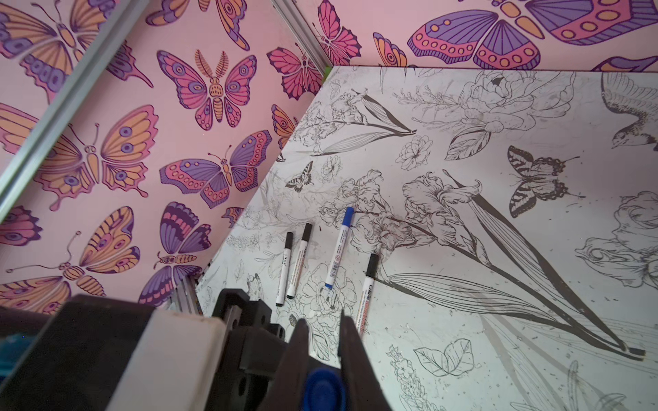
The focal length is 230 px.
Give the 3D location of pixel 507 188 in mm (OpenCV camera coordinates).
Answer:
(242, -14, 303)

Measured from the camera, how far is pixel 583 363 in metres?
0.216

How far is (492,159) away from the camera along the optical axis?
32.7 cm

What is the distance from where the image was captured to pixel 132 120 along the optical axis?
49.2cm

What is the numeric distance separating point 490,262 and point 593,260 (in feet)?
0.281

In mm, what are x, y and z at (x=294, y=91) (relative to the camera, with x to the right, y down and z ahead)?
(-85, -301, 689)

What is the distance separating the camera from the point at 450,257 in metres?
0.311

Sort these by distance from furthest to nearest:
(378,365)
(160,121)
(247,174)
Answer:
1. (247,174)
2. (160,121)
3. (378,365)

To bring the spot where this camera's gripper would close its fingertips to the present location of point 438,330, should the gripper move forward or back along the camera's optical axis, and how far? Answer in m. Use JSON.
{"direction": "forward", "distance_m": 0.194}

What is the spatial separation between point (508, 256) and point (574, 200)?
0.090 m

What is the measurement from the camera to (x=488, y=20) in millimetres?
340

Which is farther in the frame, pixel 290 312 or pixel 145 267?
pixel 145 267

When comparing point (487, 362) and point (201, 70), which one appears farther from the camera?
point (201, 70)

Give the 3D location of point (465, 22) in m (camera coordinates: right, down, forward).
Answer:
(0.224, -0.260, 0.362)

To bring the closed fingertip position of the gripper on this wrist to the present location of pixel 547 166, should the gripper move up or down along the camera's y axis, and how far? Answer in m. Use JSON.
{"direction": "up", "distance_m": 0.089}

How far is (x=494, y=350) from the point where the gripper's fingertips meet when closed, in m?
0.268

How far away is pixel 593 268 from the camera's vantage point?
0.235m

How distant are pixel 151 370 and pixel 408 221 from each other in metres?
0.350

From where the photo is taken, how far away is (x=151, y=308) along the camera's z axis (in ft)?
0.232

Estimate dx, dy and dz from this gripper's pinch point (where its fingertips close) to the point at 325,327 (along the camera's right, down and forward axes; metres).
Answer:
(0.005, 0.144, 0.282)

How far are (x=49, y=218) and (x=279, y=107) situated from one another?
557mm

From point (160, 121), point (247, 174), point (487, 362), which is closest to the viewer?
point (487, 362)

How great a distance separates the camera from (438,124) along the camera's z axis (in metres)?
0.397

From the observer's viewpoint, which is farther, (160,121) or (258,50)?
(258,50)

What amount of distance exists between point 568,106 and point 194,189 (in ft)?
2.422

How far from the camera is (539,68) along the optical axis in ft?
1.142

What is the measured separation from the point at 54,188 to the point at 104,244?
147 mm
